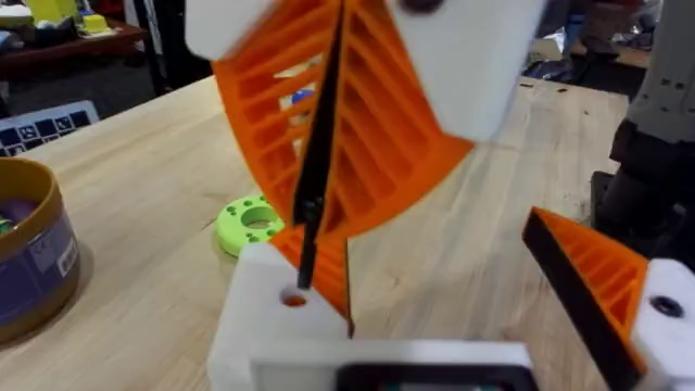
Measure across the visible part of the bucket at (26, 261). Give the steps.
Real span: about 13.3 cm
Edges: (40, 164), (40, 325)
Span in the image = 325 - 164 = 161 px
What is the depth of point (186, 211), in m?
0.448
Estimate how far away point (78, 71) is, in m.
3.358
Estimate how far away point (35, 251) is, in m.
0.288
